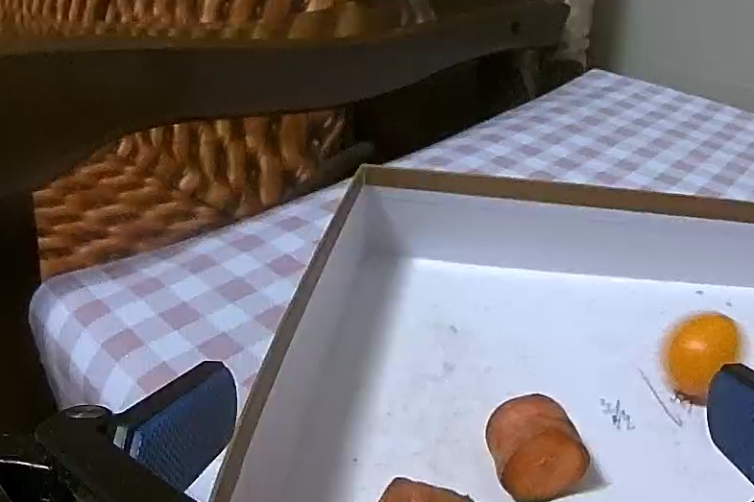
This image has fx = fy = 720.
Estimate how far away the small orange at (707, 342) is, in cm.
27.2
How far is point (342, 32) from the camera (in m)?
0.451
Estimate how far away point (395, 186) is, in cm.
32.6
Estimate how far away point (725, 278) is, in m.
0.333
